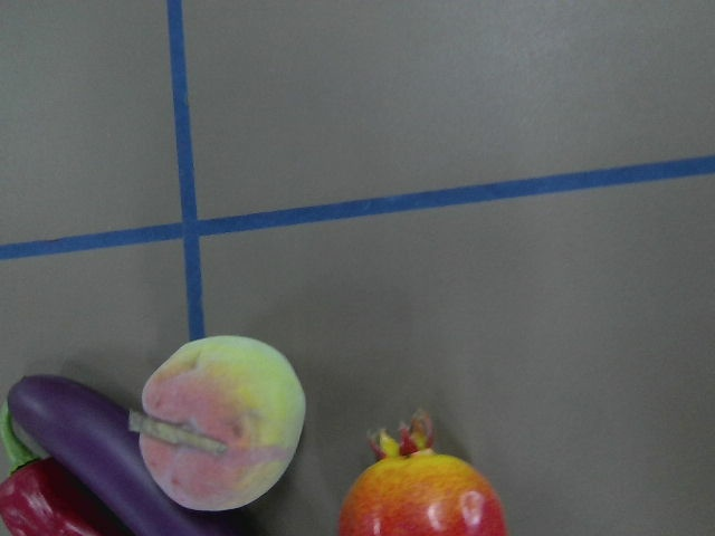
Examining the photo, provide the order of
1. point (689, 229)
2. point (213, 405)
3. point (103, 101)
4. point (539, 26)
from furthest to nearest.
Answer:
point (103, 101) → point (539, 26) → point (689, 229) → point (213, 405)

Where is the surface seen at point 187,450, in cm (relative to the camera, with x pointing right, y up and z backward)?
(-7.7, -8.3, -23.1)

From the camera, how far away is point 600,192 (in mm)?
283

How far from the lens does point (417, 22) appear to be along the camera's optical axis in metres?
0.308

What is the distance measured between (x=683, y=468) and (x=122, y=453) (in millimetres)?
291

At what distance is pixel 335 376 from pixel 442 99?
17.3cm

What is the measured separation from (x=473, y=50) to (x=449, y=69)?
17mm

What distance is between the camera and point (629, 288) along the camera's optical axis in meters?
0.276

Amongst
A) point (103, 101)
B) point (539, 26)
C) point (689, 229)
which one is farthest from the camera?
point (103, 101)

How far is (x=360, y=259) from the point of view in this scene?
30.0 cm

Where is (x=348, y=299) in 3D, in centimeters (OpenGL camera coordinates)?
(-0.6, -2.0, -29.9)

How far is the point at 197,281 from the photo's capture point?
1.029 ft

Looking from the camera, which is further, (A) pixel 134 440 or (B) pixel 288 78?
(B) pixel 288 78

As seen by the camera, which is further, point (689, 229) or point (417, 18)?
point (417, 18)

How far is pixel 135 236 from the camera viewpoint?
1.060 feet

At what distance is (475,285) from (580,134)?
0.102m

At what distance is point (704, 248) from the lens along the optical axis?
0.272 meters

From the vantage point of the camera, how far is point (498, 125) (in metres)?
0.294

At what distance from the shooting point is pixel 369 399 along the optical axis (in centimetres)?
29.1

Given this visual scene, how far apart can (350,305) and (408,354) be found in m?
0.043

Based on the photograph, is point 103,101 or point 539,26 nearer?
point 539,26

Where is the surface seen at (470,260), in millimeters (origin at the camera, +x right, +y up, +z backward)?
(64, 3, -290)

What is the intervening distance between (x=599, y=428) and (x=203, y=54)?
321 mm
